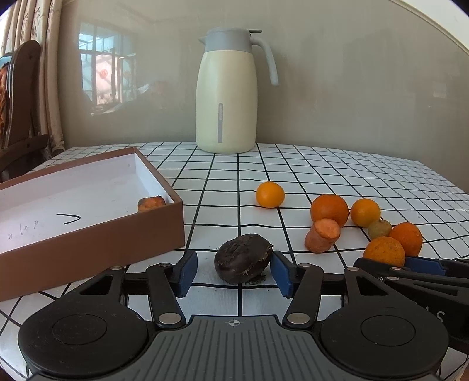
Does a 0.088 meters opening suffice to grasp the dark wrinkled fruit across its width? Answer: yes
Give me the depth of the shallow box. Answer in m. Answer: 0.207 meters or so.
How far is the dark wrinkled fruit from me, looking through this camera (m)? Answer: It's 0.143 meters away.
